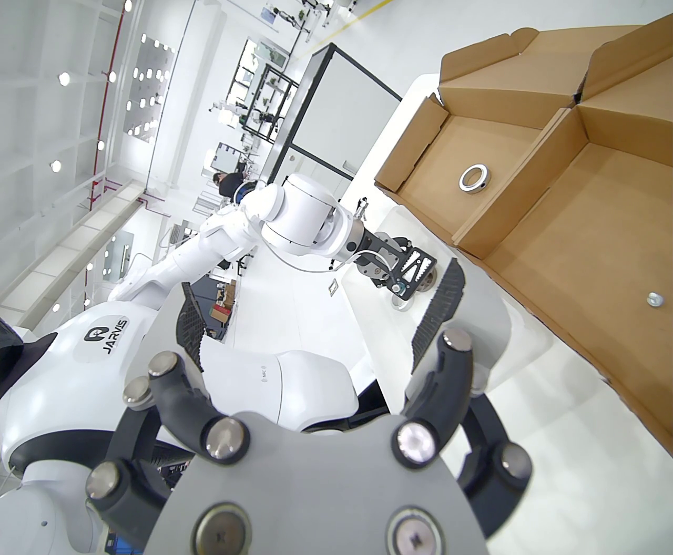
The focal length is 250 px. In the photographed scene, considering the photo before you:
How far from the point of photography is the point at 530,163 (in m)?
0.297

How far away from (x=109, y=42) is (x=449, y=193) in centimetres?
662.6

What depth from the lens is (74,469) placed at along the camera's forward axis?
0.314 metres

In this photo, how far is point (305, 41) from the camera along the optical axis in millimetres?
4967

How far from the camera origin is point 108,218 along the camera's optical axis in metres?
5.110

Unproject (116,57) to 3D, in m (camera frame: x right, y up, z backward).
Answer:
(-3.764, 3.961, -4.340)

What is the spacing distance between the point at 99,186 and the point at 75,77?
2.235 meters

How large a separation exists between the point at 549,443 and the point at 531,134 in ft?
1.390

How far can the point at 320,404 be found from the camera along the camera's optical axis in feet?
1.728

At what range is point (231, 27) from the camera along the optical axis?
4743mm

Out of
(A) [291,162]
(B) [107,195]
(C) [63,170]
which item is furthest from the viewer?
(B) [107,195]

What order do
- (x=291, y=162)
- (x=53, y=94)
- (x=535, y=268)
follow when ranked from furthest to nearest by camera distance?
(x=53, y=94), (x=291, y=162), (x=535, y=268)

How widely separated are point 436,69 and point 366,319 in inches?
85.66

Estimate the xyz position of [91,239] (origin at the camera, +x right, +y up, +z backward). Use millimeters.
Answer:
(-4369, 583, -4726)

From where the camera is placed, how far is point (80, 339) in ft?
1.285

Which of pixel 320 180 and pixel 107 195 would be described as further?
pixel 107 195

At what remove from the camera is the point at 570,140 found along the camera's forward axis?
28.7 centimetres

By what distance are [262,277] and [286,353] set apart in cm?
376.9

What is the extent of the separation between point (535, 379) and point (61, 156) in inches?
253.96

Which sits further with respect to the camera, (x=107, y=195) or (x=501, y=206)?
(x=107, y=195)

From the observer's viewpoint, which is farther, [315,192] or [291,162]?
[291,162]

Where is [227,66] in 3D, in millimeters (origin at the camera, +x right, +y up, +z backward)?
(-1912, 4220, -5051)

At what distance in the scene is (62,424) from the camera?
0.314 m
